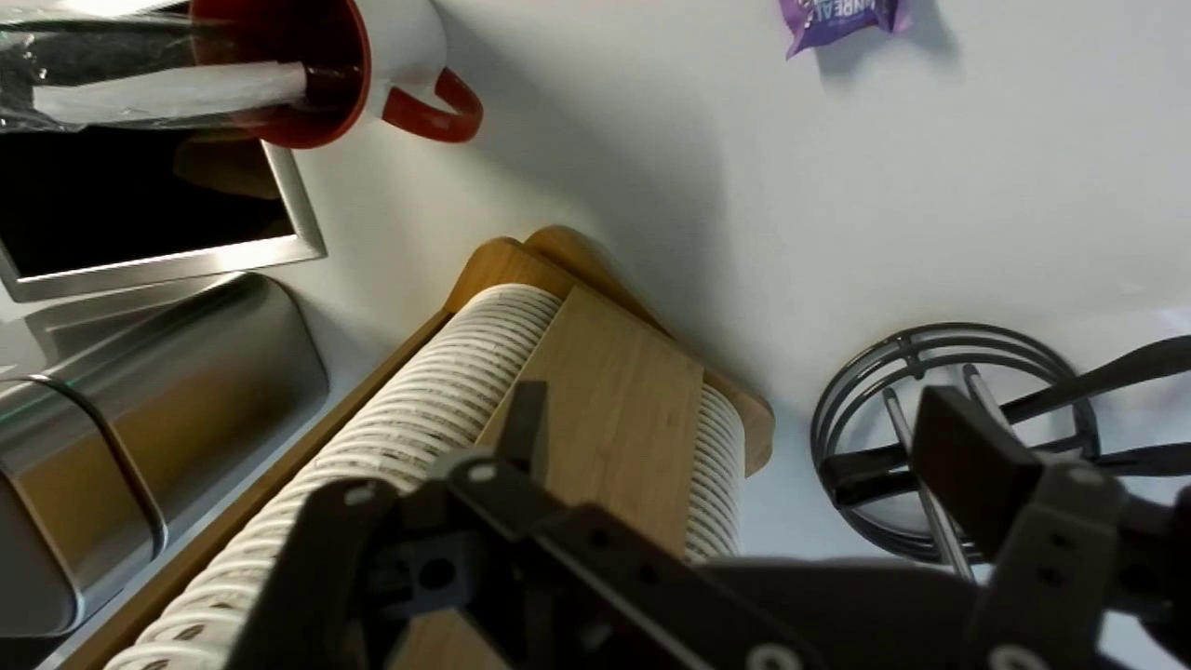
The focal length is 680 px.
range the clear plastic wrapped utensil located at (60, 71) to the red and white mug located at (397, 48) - 13.6 centimetres
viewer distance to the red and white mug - 33.1 centimetres
